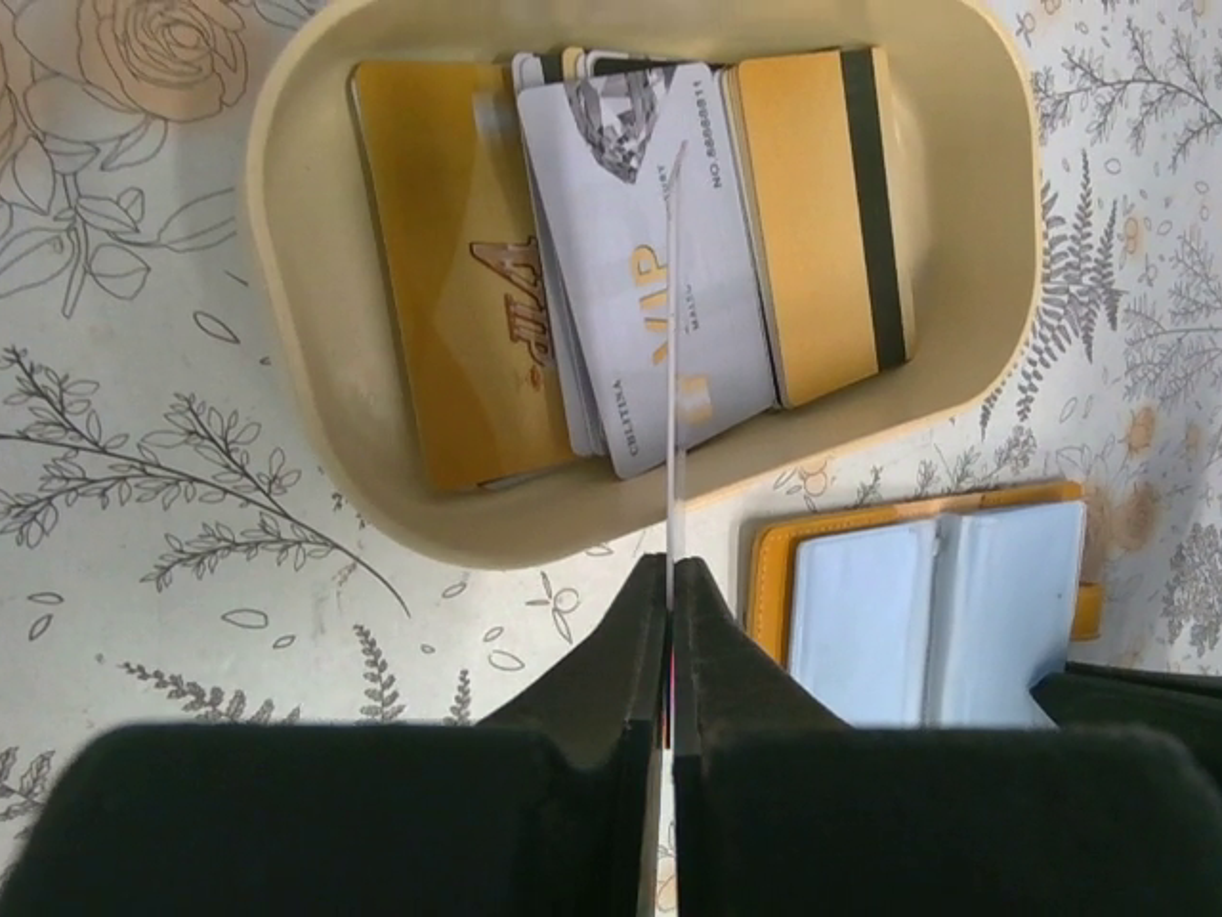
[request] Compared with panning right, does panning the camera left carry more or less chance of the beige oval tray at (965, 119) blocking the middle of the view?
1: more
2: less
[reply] 2: less
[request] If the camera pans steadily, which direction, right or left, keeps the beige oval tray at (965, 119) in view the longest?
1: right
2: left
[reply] 1: right
